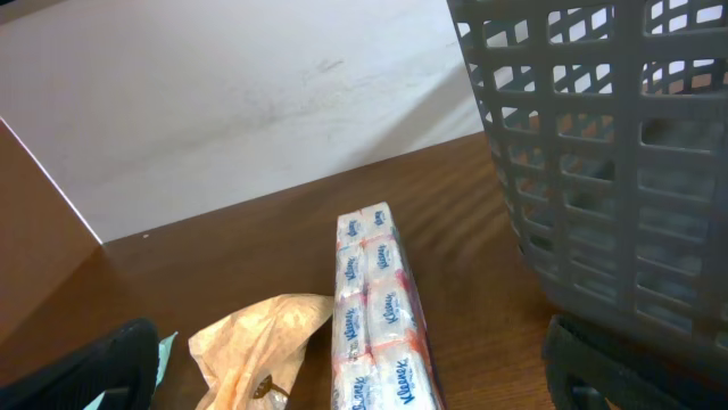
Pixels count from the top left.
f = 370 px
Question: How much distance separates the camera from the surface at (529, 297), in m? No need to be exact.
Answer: 0.30

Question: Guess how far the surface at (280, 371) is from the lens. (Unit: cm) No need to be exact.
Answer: 29

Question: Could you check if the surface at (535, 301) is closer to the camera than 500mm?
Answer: yes

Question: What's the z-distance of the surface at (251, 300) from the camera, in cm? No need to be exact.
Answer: 41

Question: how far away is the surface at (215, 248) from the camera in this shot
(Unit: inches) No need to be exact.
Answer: 21

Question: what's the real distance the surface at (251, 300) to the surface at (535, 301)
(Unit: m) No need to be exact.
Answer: 0.29

